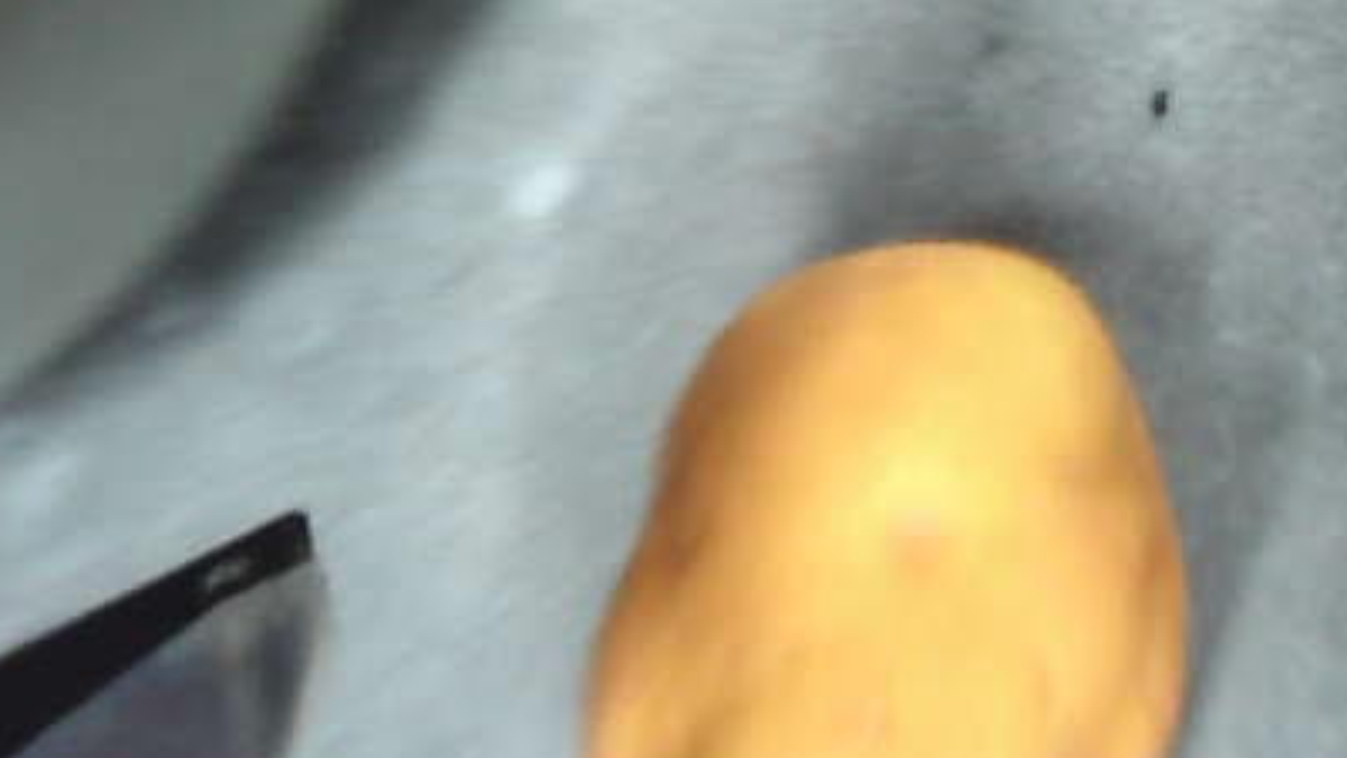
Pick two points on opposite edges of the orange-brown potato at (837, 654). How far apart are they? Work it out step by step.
Real span ≈ 5.7 cm
Edge pixels: (596, 643), (1182, 670)
Span in the image = √((1182 - 596)² + (670 - 643)²) = 587 px
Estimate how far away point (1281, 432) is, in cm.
20.1
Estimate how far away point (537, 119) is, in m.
0.218
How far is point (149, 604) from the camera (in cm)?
10.8
